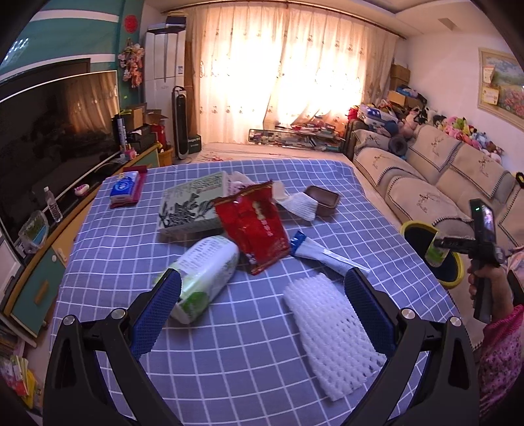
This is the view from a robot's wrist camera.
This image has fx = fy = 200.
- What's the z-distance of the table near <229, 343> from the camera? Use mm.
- 180 mm.
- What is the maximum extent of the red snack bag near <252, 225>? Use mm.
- 108 mm.
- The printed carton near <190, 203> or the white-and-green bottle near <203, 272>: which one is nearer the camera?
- The white-and-green bottle.
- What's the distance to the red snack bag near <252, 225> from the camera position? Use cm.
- 25.3 cm.
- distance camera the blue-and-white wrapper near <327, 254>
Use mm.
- 257 mm.
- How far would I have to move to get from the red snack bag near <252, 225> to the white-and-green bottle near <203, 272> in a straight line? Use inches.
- 3.5 in.
